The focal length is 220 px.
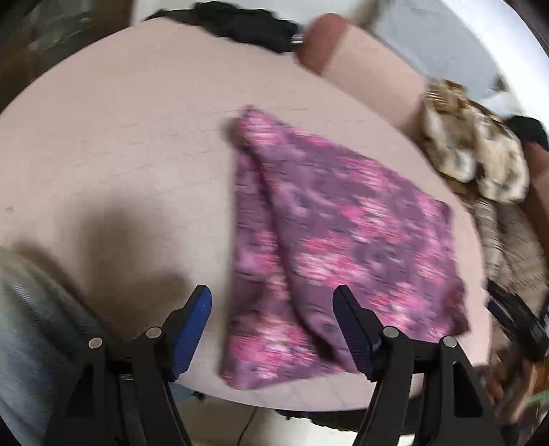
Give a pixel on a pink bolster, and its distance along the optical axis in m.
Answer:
[363, 66], 0.509 m

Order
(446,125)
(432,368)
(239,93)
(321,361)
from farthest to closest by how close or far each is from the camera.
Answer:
(446,125) > (239,93) > (321,361) > (432,368)

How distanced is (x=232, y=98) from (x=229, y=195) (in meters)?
0.20

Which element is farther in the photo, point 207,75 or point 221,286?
point 207,75

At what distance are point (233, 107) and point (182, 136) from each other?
0.11 meters

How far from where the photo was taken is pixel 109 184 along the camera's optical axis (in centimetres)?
17.5

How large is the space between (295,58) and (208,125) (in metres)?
0.52

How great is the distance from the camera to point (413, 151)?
547 millimetres

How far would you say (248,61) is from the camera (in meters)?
0.42

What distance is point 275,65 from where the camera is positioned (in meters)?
0.46

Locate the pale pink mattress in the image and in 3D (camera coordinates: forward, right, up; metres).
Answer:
[114, 133], at (0.201, -0.198, 0.113)

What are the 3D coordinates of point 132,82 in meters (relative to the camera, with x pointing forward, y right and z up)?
(0.254, -0.240, 0.244)

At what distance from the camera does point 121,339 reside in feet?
0.40

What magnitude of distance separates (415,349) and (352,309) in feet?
0.12

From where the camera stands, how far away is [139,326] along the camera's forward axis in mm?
135

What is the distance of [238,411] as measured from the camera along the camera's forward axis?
0.14 meters

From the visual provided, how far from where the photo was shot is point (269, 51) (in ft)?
1.66

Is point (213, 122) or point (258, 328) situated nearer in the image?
point (258, 328)

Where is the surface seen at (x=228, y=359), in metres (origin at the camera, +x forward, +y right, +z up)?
(0.148, -0.037, -0.109)
